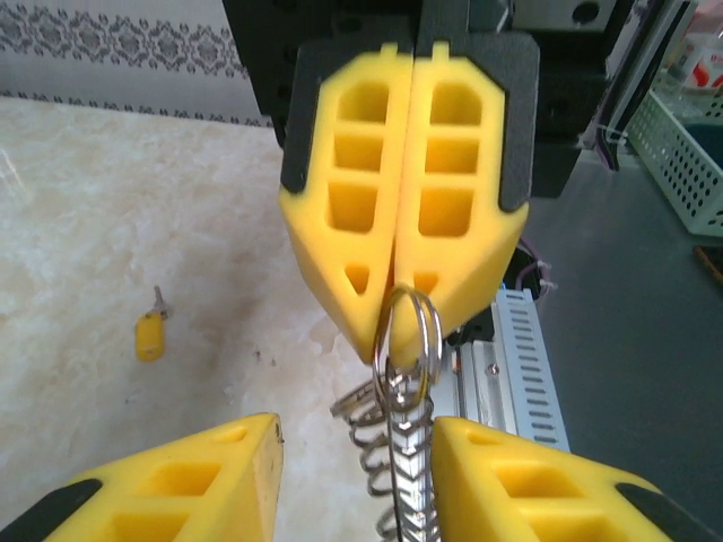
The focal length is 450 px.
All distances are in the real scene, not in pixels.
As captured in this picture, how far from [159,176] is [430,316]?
54.8 cm

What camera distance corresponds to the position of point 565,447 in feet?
1.134

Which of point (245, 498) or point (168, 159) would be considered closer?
point (245, 498)

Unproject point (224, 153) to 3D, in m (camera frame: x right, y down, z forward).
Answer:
(-0.174, -0.164, 0.596)

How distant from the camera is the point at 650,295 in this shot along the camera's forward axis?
468 millimetres

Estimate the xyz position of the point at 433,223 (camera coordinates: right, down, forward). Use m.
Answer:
(0.017, -0.011, 0.094)

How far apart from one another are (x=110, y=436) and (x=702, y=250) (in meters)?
0.630

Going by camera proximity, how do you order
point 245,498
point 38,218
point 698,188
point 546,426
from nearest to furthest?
point 245,498, point 546,426, point 38,218, point 698,188

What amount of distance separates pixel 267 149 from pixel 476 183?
0.565 m

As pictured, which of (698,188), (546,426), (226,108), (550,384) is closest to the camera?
(546,426)

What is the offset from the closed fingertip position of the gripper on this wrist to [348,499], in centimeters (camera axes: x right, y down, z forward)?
(-0.5, 12.3, 21.5)

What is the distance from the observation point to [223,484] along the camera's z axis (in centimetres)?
6.5

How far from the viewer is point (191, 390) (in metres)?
0.356

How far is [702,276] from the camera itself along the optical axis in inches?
19.49

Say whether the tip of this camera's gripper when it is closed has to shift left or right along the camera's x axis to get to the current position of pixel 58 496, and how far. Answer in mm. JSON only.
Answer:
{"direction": "left", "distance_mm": 42}

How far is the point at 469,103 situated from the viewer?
94 millimetres

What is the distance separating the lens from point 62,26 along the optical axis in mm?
649

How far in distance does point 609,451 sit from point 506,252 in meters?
0.340

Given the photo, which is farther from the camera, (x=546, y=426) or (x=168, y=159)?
(x=168, y=159)

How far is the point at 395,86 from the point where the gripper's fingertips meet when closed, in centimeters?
7.5

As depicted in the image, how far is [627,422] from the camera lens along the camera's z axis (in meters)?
0.364

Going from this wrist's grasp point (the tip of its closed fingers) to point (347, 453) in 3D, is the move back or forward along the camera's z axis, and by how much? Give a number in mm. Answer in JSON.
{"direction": "forward", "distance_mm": 237}

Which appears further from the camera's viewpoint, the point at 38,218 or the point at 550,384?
the point at 38,218

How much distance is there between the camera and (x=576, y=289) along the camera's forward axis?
0.466 m

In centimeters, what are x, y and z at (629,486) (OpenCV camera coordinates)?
(4.1, 3.1, 6.4)

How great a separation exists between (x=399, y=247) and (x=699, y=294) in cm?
53.4

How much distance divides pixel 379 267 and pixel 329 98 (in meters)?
0.039
